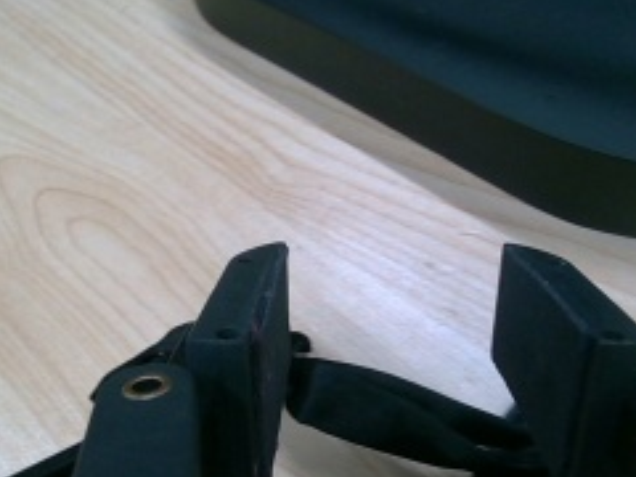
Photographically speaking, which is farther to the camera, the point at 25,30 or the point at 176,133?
the point at 25,30

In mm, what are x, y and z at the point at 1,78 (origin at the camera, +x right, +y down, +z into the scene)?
(-136, -69, 258)

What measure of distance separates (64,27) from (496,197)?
0.21 meters

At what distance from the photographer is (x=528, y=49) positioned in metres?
0.21

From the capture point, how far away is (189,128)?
0.22m

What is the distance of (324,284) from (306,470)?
0.175ft

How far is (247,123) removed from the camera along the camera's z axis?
216mm

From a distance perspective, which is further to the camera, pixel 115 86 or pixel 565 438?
pixel 115 86

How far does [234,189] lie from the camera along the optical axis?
0.20 meters

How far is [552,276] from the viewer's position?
8.7 centimetres

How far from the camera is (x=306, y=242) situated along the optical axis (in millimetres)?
179

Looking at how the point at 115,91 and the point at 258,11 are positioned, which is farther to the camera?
the point at 115,91

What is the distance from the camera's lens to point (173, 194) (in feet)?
0.66

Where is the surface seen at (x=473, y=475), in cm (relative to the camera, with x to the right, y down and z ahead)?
(3.2, 4.9, 11.5)

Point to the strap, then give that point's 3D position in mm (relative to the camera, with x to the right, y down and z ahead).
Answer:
[380,417], at (12, 35, 109)

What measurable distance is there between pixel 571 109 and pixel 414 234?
0.236ft

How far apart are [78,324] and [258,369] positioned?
116 mm

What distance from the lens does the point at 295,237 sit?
0.18m
